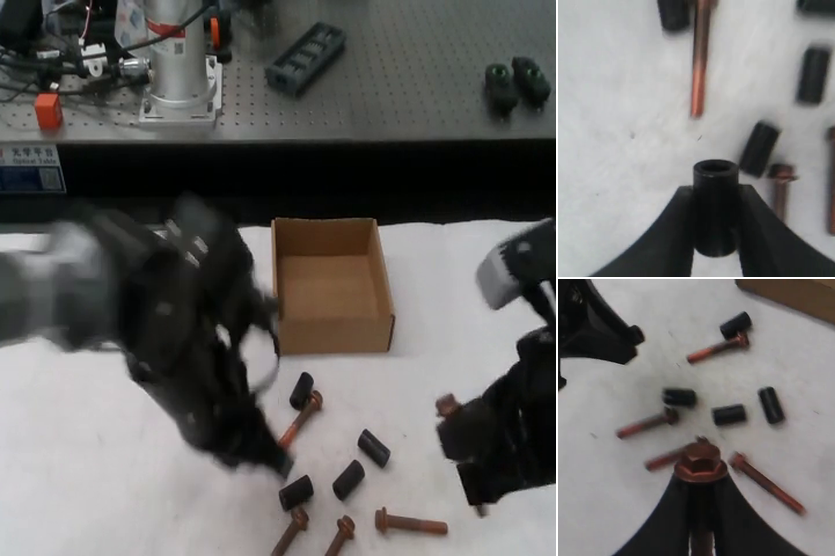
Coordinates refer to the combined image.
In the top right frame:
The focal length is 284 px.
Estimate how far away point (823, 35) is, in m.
0.244
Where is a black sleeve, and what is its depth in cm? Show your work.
Location: (715, 216)
Endpoints: (716, 159), (716, 256)
Size in the image = 256 − 159 = 97 px
Actual size ≈ 3.6 cm
Distance from the camera = focal length × actual size ÷ size in the image = 284 × 3.6 ÷ 97 = 10.5 cm
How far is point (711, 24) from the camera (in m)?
0.226
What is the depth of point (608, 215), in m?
0.202
